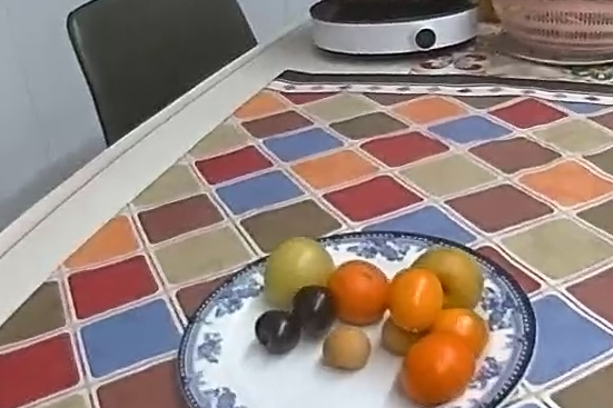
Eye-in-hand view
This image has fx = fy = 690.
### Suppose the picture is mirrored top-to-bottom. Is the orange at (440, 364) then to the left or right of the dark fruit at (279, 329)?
Right.

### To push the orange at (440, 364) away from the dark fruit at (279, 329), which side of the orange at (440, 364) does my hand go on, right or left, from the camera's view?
Left.

